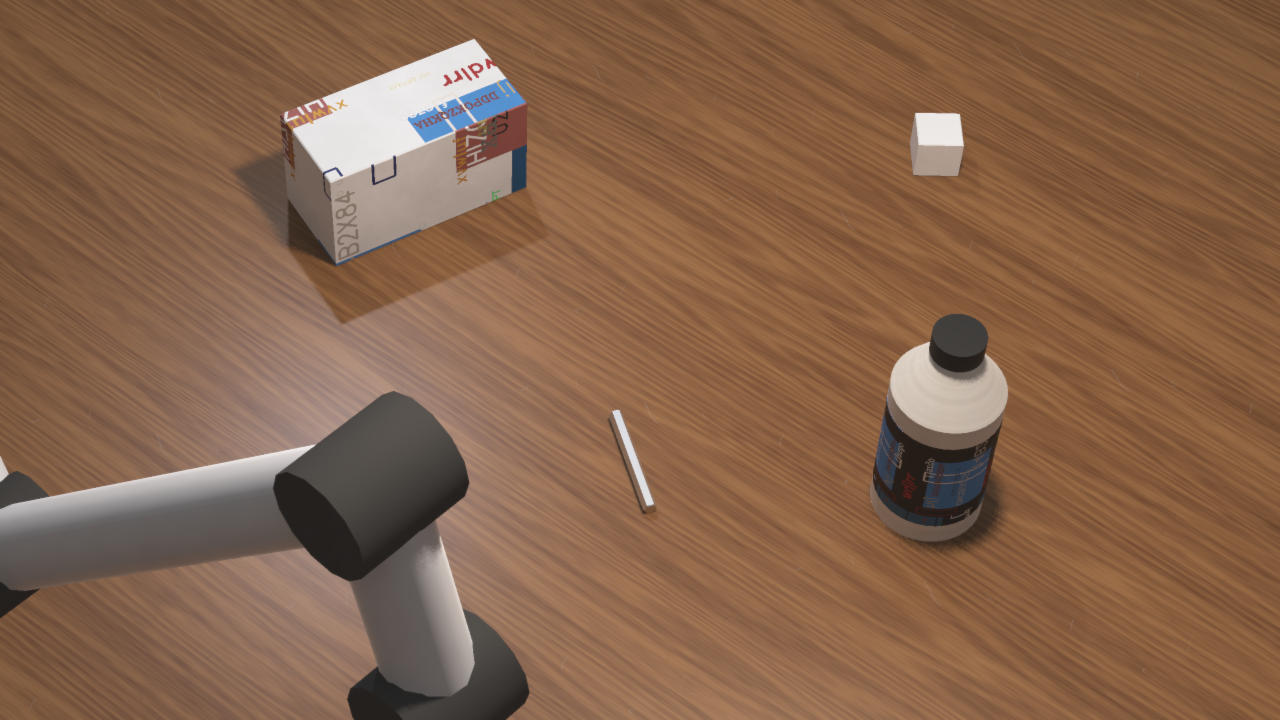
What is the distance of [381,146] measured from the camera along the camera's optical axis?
5.033ft

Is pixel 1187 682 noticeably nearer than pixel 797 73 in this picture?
Yes

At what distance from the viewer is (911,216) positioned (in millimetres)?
1618

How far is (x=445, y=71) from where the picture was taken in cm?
157.6

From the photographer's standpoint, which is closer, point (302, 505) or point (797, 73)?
point (302, 505)

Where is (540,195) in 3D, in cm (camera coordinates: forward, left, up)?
(161.7, 6.2, 10.3)

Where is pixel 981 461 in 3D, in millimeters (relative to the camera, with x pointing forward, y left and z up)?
(1413, -187, -56)

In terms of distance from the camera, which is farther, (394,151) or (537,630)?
(394,151)

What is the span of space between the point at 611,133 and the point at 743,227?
0.11 metres

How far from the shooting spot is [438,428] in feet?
3.50

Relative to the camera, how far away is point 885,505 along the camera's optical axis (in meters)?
1.46

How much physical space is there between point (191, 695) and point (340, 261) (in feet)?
1.03

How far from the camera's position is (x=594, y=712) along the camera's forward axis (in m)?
1.38

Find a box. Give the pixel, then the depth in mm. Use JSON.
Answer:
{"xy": [405, 151], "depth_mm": 1533}

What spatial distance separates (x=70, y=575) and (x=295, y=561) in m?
0.23

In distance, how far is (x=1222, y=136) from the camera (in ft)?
5.50

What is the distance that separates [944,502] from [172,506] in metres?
0.48

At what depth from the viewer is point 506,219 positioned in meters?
1.60
